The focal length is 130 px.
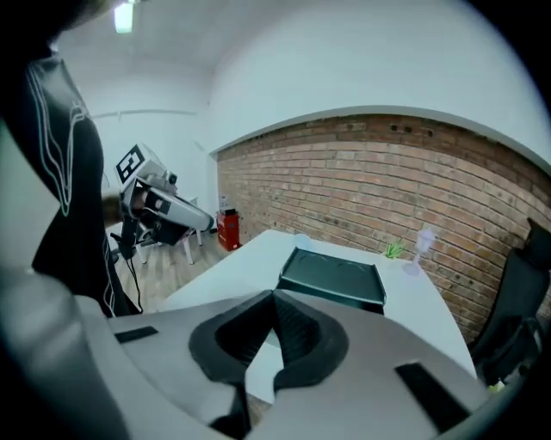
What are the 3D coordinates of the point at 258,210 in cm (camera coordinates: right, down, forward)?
(-18.0, -12.8, 134.1)

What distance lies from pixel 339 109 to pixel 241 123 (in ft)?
3.038

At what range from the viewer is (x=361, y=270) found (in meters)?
0.298

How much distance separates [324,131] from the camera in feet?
2.305

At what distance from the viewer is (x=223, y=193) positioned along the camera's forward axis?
1918 millimetres

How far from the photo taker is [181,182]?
61.21 inches

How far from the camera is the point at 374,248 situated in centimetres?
63.6

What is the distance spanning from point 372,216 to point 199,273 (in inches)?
63.29

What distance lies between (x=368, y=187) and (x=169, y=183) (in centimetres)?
82.2

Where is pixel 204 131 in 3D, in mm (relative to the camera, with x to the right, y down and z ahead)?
(-1057, -1356, 1550)

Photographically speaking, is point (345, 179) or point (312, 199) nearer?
point (345, 179)

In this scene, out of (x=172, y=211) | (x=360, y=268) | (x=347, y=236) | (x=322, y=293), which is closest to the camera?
(x=172, y=211)

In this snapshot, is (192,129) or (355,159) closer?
(355,159)

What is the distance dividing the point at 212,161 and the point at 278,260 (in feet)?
6.453

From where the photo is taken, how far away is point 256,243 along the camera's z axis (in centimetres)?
55.5

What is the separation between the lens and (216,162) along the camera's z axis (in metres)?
1.822

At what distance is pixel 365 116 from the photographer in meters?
0.506

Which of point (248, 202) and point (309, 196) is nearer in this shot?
point (309, 196)

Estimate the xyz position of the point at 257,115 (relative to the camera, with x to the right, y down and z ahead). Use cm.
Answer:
(-14.8, -88.5, 88.2)

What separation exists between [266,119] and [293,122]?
0.748 ft

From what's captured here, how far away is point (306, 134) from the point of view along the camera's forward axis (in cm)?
79.3

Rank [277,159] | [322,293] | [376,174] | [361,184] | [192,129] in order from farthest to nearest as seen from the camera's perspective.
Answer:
[192,129]
[277,159]
[361,184]
[376,174]
[322,293]

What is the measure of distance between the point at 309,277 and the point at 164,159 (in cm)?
211.6
